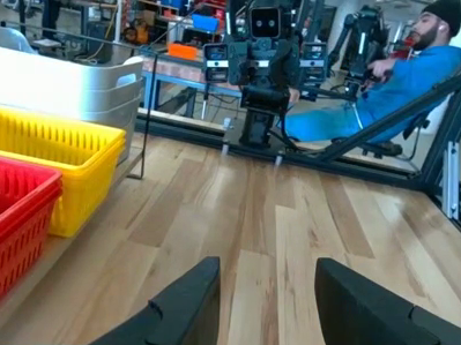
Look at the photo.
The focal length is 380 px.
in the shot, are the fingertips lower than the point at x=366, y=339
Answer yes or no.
no
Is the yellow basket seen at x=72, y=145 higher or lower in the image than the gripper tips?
higher
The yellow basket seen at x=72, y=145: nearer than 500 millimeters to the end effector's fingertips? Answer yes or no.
yes
